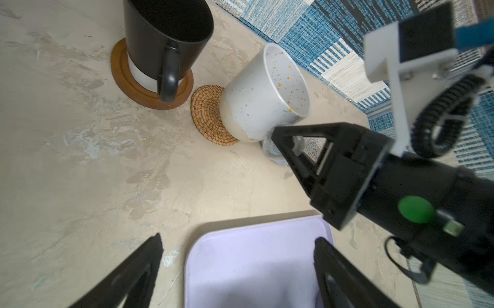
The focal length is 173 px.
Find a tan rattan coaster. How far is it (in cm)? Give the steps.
Pixel: (208, 114)
Endpoints: (203, 86), (220, 145)
Size in the image = √((220 - 203)² + (145 - 86)²) = 61 px
True size ≈ 10.1 cm
Distance = focal length × true size / size in the image = 173 × 10.1 / 61 = 28.6 cm
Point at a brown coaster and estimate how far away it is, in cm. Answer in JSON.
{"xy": [125, 77], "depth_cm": 22.3}
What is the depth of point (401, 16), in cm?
44.4
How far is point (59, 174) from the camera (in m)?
0.172
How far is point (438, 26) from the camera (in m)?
0.106
